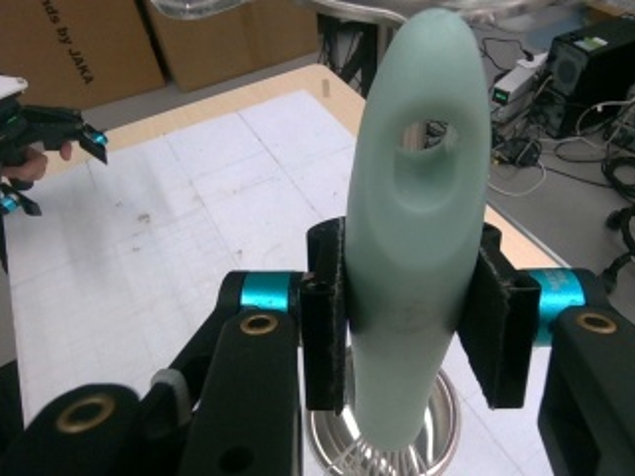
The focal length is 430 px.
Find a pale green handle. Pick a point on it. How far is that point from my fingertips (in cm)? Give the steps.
Where the fingertips would meet: at (389, 262), depth ~ 11.2 cm
Pale green handle: at (415, 207), depth ~ 7.5 cm
Forward = object depth - fingertip depth = 7.5 - 11.2 = -3.7 cm
Right of the fingertips ~ 0.2 cm
Down from the fingertips ~ -1.2 cm
Straight-line distance = sqrt(forward**2 + right**2 + down**2) = sqrt((-3.7)**2 + 0.2**2 + (-1.2)**2) = 3.9 cm
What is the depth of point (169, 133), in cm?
71.3
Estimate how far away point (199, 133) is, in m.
0.711
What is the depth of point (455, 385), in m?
0.428
